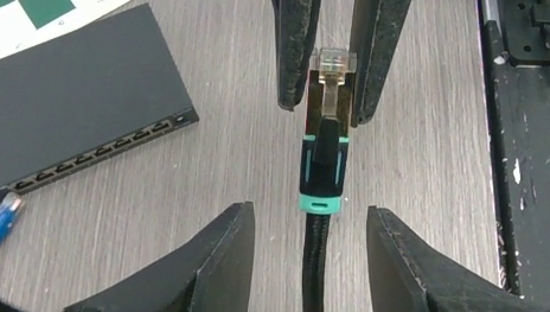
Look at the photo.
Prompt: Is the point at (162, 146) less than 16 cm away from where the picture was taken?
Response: no

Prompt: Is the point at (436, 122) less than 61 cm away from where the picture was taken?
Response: yes

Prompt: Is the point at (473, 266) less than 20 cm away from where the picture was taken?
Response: no

